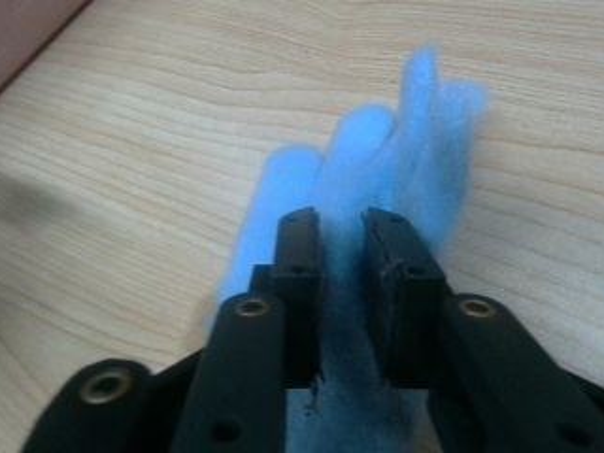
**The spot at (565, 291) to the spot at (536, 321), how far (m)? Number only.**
0.011

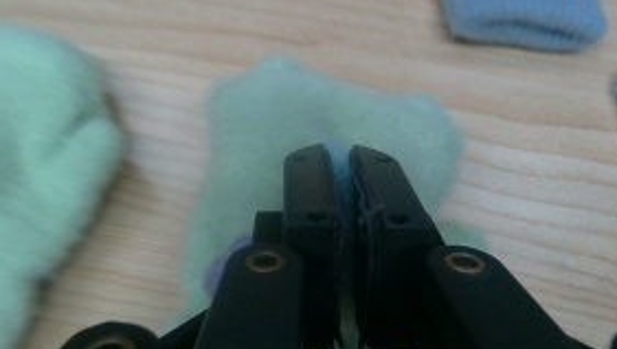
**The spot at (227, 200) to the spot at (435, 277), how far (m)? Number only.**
0.067

